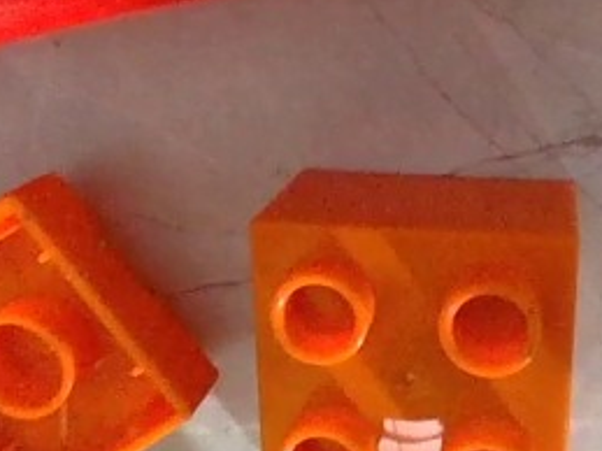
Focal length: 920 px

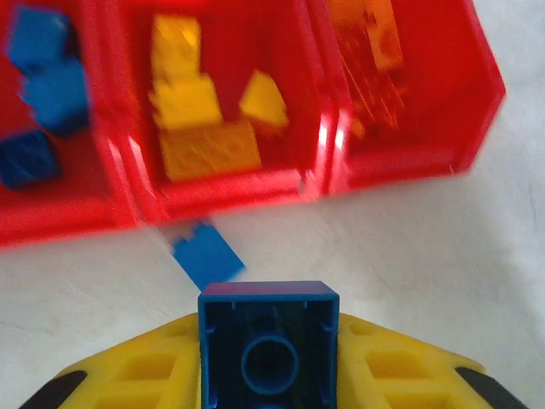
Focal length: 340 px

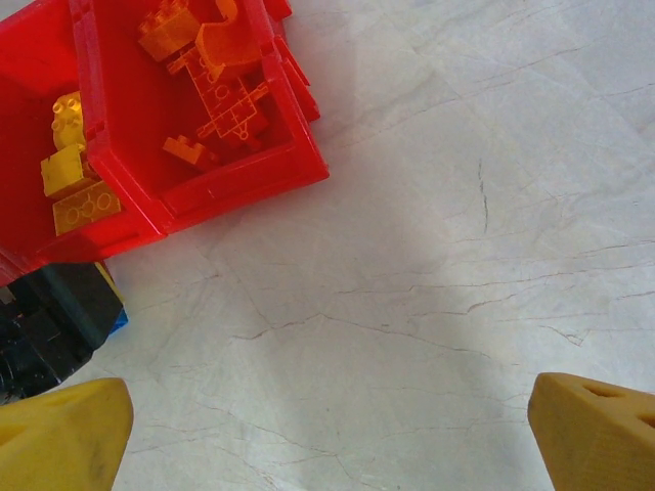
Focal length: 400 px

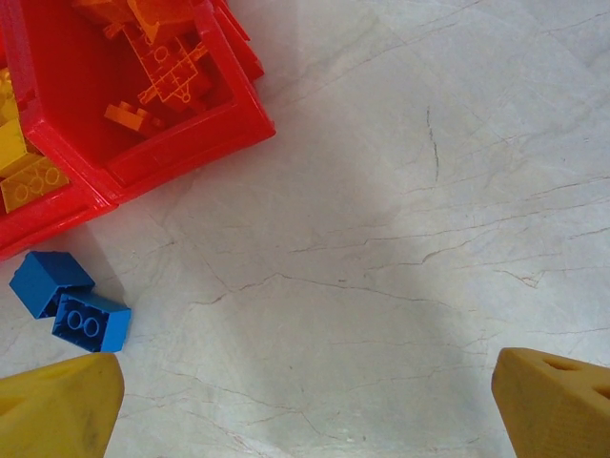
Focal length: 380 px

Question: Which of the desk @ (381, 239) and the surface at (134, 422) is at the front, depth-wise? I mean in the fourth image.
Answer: desk @ (381, 239)

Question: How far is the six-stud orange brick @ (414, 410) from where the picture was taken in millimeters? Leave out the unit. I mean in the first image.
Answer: 91

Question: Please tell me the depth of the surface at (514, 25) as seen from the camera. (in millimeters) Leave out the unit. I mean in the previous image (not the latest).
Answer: 248

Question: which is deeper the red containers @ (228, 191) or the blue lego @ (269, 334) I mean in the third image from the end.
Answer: red containers

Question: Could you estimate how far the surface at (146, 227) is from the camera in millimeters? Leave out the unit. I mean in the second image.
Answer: 242

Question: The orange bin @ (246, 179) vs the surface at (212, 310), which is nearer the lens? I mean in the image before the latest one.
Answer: orange bin @ (246, 179)

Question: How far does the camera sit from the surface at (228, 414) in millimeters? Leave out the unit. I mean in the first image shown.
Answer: 121

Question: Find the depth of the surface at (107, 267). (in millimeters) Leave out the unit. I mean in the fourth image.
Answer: 286

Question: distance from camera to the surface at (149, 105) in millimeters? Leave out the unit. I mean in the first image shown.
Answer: 110

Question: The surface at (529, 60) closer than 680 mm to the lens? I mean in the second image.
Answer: Yes.

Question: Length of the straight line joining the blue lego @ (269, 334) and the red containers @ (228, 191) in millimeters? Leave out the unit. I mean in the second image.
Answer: 144

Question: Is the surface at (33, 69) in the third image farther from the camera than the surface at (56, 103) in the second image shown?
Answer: Yes.

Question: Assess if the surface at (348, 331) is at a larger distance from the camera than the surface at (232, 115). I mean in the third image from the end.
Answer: No.

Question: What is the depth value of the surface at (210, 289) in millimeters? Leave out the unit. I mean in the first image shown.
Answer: 116

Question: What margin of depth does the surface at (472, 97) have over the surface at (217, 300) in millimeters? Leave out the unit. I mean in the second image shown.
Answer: 166

